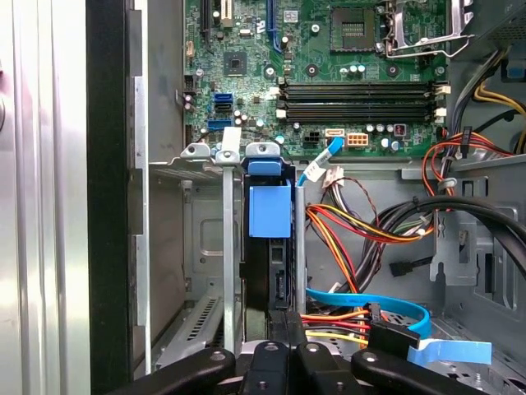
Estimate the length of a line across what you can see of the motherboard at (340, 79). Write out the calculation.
True span ~ 24.2 cm
Opposite edges: (184, 79), (446, 79)
Span in pixels = 446 - 184 = 262 px
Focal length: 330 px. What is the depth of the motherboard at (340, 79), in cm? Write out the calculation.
Distance = focal length * true span / span in pixels = 330 * 24.2 / 262 = 30.5 cm
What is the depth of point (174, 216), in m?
0.285
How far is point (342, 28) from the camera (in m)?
0.298
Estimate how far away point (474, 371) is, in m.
0.203
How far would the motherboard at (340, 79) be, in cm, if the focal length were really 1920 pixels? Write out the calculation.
Distance = focal length * true span / span in pixels = 1920 * 24.2 / 262 = 177.3 cm
